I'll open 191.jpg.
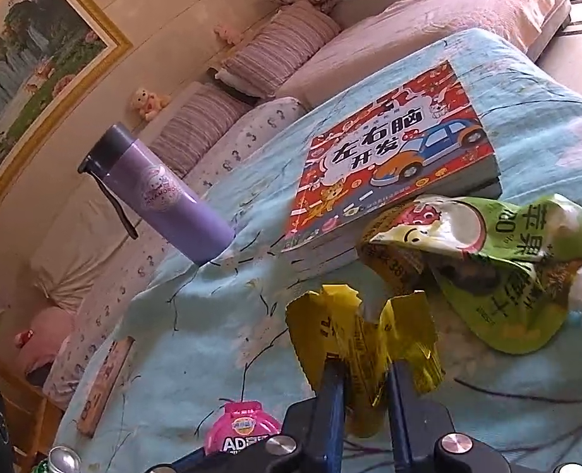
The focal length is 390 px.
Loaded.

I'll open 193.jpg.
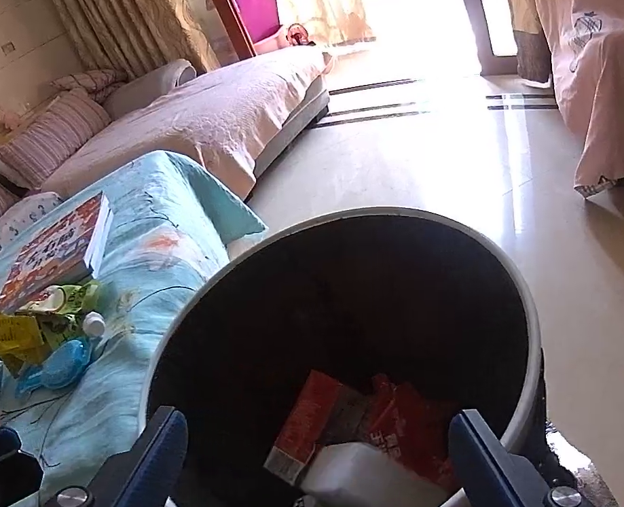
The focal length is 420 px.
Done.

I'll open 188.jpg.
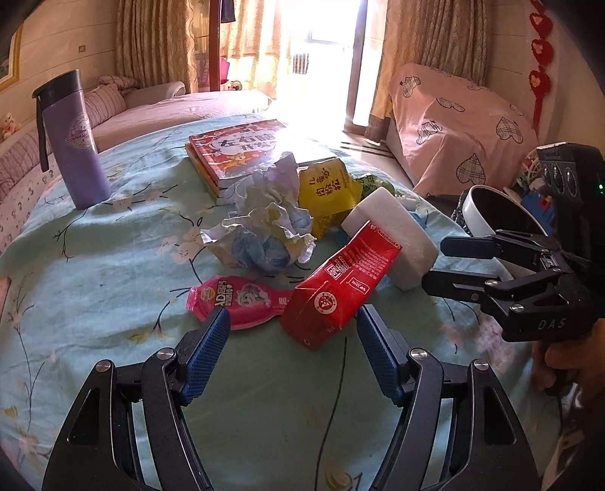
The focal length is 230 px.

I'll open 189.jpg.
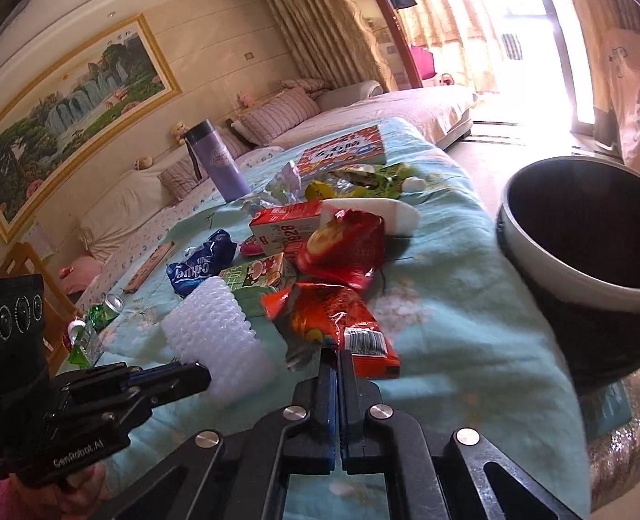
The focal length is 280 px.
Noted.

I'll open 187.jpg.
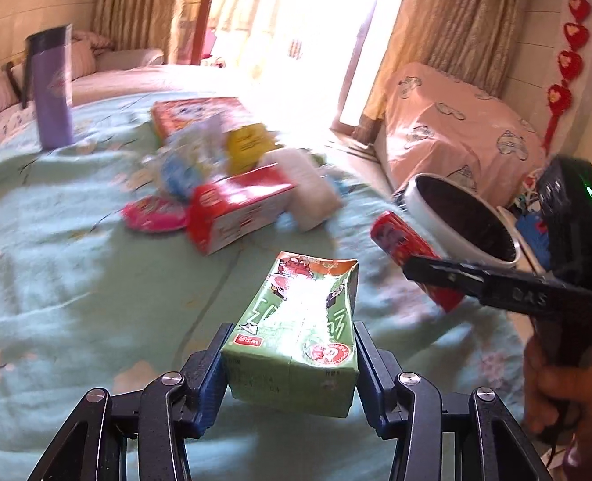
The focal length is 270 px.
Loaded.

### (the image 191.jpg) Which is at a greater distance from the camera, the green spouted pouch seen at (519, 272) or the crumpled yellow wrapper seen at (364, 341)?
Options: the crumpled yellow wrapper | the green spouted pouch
the green spouted pouch

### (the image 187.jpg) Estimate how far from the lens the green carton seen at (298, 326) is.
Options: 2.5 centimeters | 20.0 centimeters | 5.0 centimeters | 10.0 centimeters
10.0 centimeters

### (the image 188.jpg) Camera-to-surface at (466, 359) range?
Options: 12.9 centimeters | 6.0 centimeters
12.9 centimeters

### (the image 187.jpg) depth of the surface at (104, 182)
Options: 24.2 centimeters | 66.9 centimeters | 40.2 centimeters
24.2 centimeters

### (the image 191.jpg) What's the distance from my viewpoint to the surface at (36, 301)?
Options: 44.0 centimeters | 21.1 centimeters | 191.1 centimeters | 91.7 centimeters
191.1 centimeters

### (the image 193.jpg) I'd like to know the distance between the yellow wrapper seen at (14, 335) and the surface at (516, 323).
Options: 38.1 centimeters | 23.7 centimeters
38.1 centimeters

